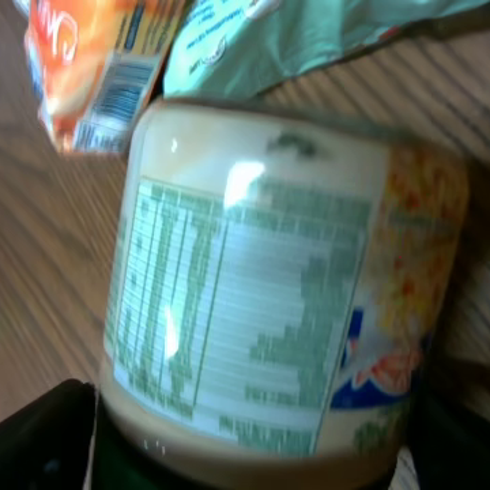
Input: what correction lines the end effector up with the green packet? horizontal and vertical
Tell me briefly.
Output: Jog 0.001 metres left and 0.071 metres up.
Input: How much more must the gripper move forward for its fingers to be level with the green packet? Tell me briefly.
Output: The green packet: 0.044 metres.
